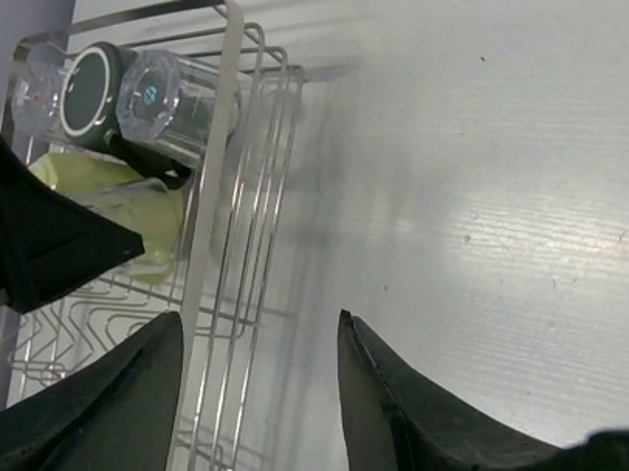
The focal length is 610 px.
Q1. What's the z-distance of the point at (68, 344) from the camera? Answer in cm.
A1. 63.4 cm

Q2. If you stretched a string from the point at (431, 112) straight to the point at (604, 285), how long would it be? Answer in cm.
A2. 15.3 cm

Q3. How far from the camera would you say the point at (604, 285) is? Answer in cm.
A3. 32.6 cm

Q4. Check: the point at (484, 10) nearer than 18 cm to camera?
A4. No

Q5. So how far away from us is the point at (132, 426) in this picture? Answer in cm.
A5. 9.8 cm

